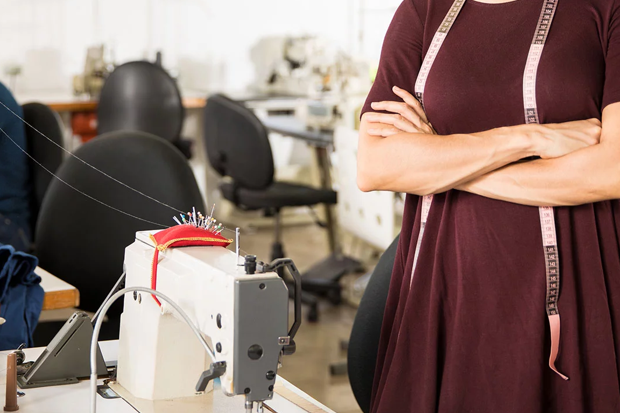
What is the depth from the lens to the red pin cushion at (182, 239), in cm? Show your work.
Edge pixels: (150, 288), (230, 240)
Real span across the view: about 13.2 cm
Span in the image = sqrt((230 - 150)^2 + (288 - 240)^2) = 93 px
Focal length: about 1010 px
Distance = focal length * real span / span in the image = 1010 * 13.2 / 93 = 143.4 cm
